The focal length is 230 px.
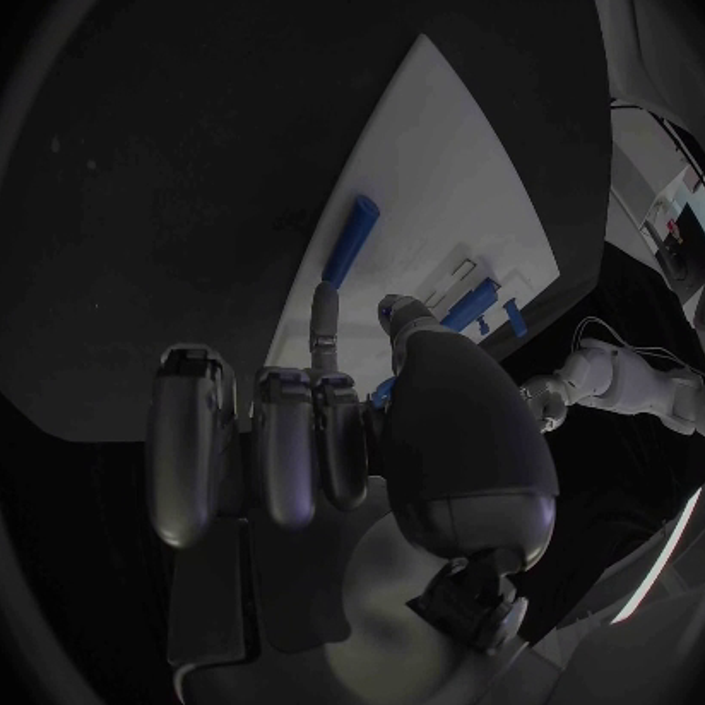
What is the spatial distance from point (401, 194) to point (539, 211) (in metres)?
0.149

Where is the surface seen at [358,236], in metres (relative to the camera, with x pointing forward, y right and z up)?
(0.115, 0.003, 0.049)

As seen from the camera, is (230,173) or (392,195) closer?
(230,173)

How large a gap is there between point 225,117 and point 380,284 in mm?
140

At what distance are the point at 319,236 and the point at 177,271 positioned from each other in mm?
93

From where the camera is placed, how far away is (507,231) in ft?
0.533

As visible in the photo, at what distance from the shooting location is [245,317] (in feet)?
0.553

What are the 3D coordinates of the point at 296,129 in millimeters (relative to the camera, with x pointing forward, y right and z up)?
(80, -26, 78)

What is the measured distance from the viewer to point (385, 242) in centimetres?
14.4

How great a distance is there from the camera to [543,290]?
300mm

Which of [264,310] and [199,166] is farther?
[264,310]

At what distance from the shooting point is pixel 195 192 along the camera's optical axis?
87mm

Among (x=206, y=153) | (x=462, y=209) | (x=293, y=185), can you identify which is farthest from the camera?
(x=462, y=209)

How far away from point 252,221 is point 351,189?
5.6cm

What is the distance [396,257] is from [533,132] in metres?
0.121

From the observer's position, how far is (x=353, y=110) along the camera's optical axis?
0.259ft

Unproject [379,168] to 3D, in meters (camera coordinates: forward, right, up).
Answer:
(0.103, 0.013, 0.076)

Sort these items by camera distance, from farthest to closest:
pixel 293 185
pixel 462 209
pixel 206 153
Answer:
pixel 462 209, pixel 293 185, pixel 206 153

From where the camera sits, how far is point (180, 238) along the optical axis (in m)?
0.101

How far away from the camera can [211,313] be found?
154 mm

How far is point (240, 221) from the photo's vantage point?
0.108 m

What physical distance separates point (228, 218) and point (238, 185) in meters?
0.017

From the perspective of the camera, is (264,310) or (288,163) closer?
(288,163)
